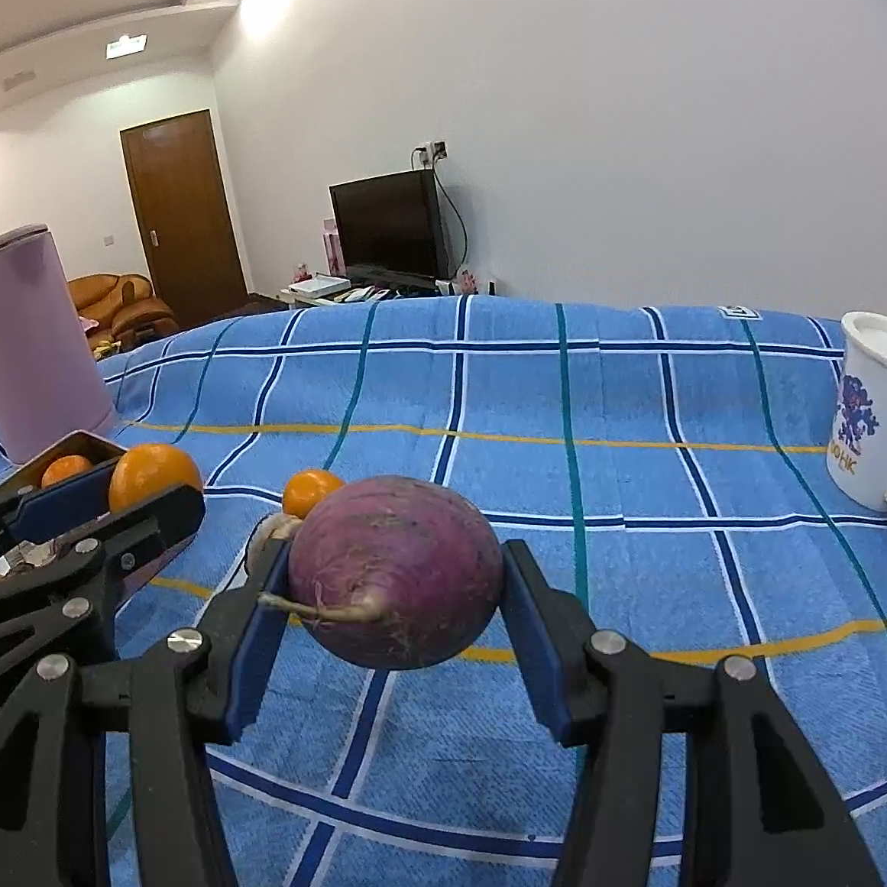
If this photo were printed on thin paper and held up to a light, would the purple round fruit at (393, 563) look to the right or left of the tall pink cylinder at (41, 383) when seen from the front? Right
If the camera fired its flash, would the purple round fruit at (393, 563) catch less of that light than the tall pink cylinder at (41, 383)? No
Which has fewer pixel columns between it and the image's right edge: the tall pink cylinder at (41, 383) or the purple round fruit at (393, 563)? The purple round fruit
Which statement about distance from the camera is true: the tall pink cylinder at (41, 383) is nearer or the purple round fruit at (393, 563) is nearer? The purple round fruit is nearer
